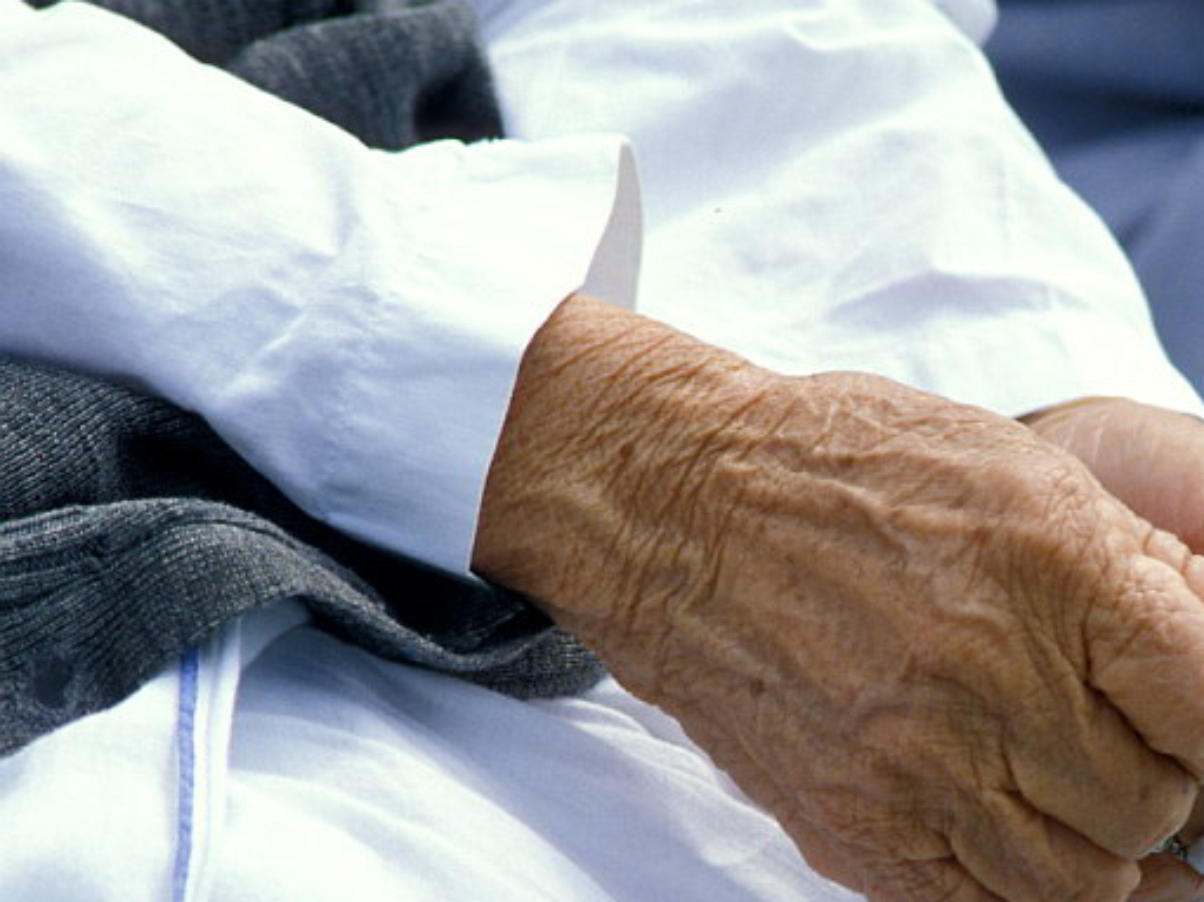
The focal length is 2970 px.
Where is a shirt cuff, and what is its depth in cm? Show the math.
Position in the image: (440, 331)
Endpoints: (317, 515), (577, 138)
Size in pixels = sqrt((577 - 317)^2 + (515 - 138)^2) = 458 px
Actual size: about 9.8 cm
Distance = focal length * actual size / size in pixels = 2970 * 9.8 / 458 = 63.6 cm
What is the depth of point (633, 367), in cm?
63.8
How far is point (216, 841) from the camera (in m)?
0.582
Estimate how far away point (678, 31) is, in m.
0.824
